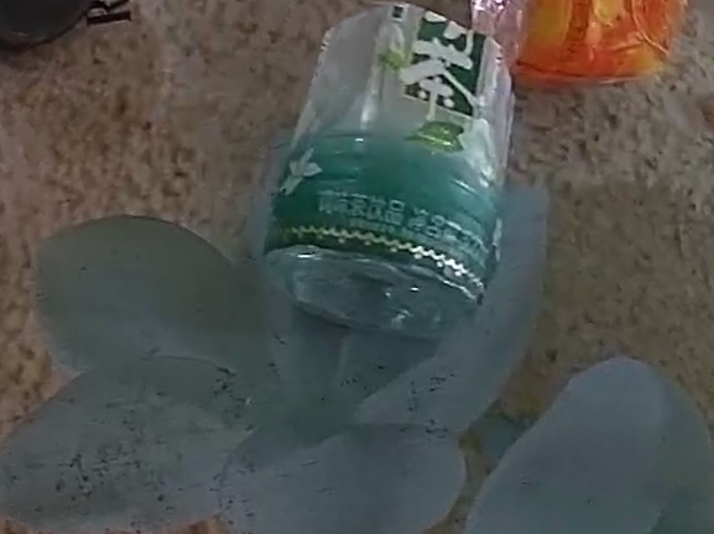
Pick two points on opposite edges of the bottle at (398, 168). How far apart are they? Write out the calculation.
Real size ≈ 5.6 cm
Edges: (288, 151), (501, 184)
Size in the image = √((501 - 288)² + (184 - 151)²) = 216 px
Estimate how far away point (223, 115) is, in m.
0.268
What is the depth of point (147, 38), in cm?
28.4
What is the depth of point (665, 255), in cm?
22.7
